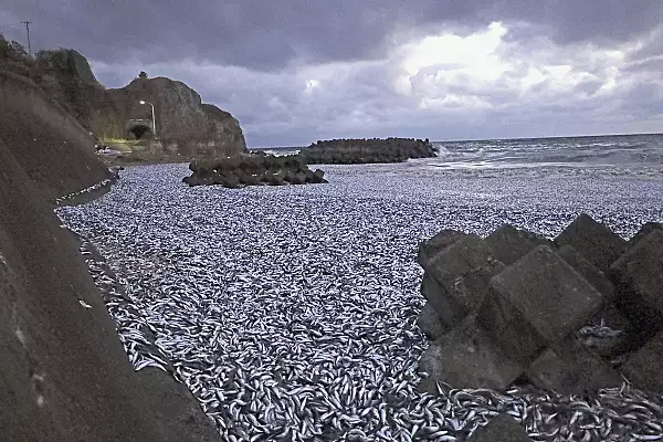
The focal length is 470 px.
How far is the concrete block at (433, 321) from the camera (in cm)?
431.6
